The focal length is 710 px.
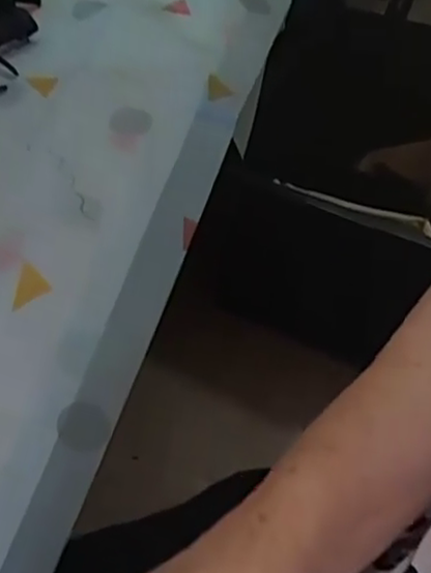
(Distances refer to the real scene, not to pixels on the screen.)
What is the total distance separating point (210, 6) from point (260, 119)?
0.537 metres

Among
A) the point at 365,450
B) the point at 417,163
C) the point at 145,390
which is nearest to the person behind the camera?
the point at 365,450

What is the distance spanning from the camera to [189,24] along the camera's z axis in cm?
58.3

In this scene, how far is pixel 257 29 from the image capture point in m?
0.621

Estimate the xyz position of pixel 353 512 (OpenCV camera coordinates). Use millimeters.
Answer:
(52, 85, 269)

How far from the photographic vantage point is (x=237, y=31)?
606 millimetres

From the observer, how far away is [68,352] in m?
0.398

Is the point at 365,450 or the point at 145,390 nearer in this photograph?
the point at 365,450

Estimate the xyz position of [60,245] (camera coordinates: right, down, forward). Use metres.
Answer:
(-0.096, -0.025, 0.441)

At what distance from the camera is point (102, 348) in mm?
405

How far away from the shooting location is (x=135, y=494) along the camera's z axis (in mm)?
954

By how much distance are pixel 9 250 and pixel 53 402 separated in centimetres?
11.3

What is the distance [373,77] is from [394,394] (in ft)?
2.971

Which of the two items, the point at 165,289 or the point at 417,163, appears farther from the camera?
the point at 417,163

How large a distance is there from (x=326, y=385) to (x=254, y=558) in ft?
2.602

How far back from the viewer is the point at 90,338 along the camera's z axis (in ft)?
1.327

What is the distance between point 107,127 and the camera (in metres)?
0.508

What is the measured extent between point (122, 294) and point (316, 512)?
7.94 inches

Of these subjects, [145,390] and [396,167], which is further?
[396,167]

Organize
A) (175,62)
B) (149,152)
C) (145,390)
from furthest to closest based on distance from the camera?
(145,390) > (175,62) > (149,152)

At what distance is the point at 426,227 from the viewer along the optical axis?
36.36 inches

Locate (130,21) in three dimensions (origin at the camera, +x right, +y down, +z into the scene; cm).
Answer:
(-7.0, -21.7, 57.9)

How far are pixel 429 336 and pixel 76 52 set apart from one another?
0.385 m
